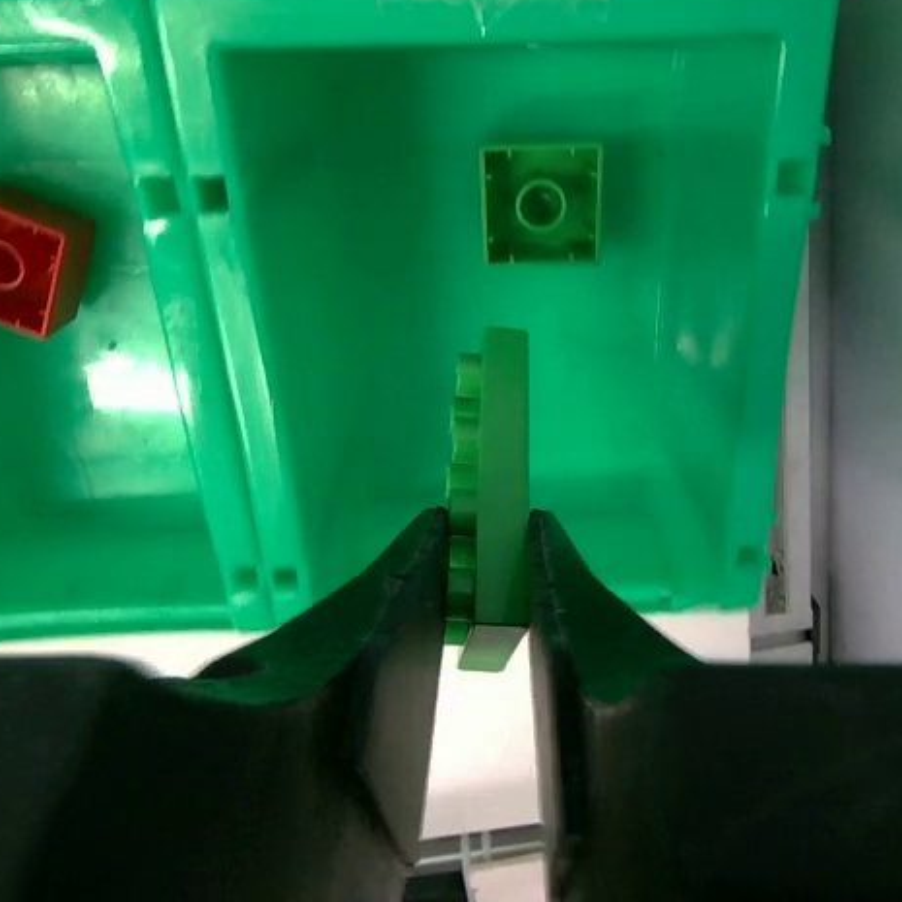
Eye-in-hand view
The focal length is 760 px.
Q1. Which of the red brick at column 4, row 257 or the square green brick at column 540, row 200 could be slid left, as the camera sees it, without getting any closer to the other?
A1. the red brick

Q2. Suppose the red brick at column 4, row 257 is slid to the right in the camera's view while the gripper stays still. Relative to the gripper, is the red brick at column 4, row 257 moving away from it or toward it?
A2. toward it

